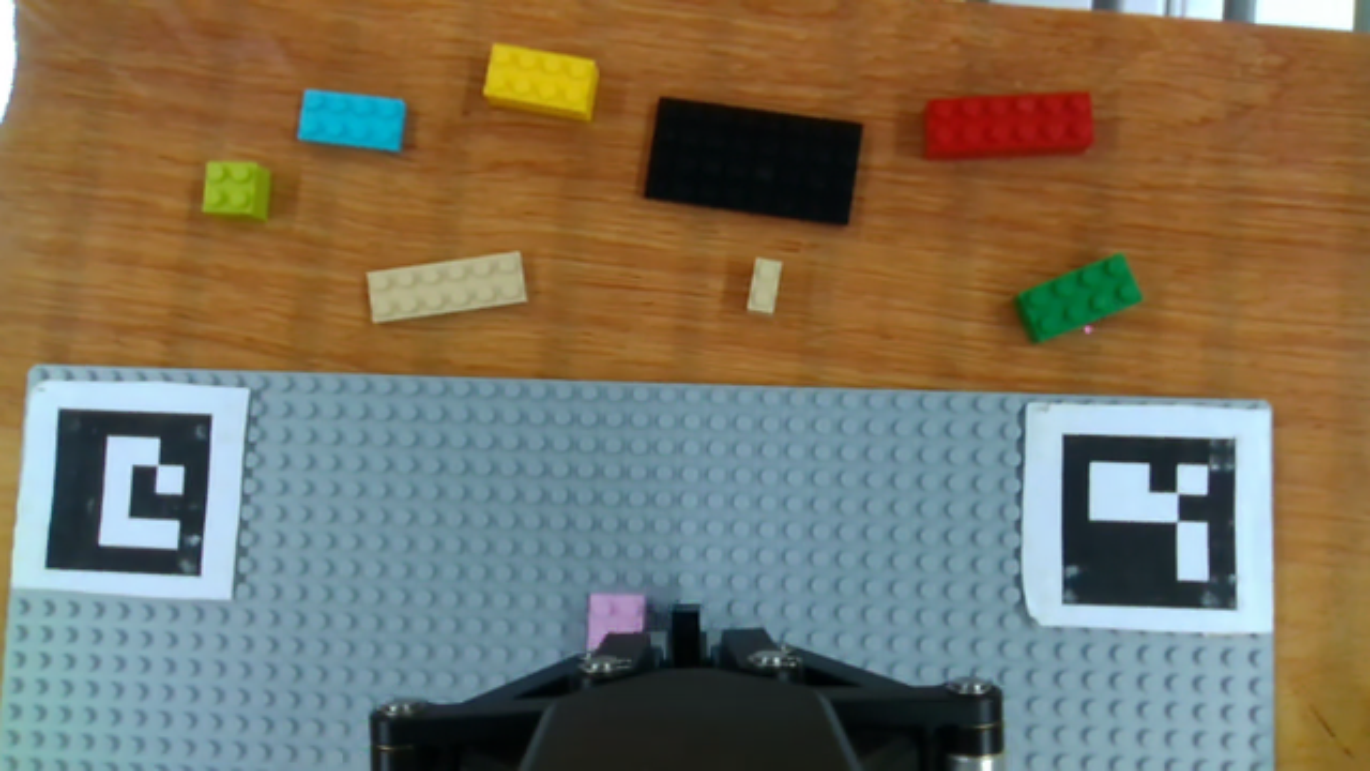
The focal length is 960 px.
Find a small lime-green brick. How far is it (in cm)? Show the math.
Position in the image: (236, 178)
Edge pixels: (206, 186), (268, 192)
Span in the image = √((268 - 206)² + (192 - 186)²) = 62 px
True span ≈ 1.9 cm
Distance = focal length · true span / span in the image = 960 · 1.9 / 62 = 29.4 cm
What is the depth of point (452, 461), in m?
0.301
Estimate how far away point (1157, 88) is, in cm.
30.0
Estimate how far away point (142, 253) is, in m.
0.314
